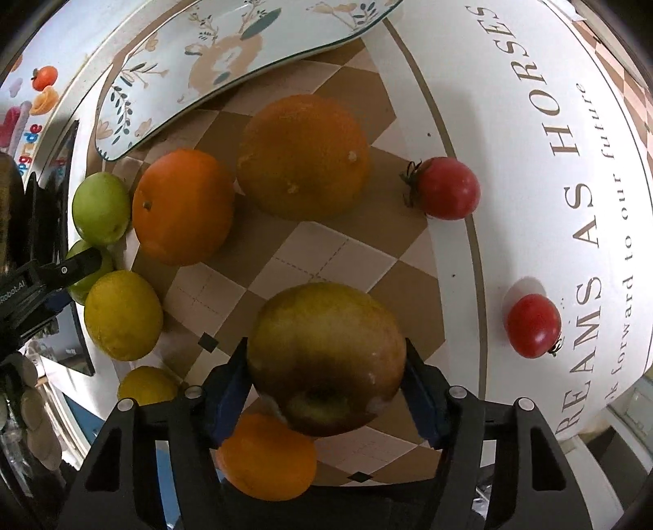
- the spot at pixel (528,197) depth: 0.098 meters
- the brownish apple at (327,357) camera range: 0.076 meters
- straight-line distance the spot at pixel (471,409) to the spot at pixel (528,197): 0.113 meters
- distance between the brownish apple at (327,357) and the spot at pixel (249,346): 0.032 meters
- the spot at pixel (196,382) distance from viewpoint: 0.161 meters
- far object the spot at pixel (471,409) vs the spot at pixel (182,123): the spot at pixel (182,123)
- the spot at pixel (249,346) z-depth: 0.090 meters
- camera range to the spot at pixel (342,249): 0.125 meters
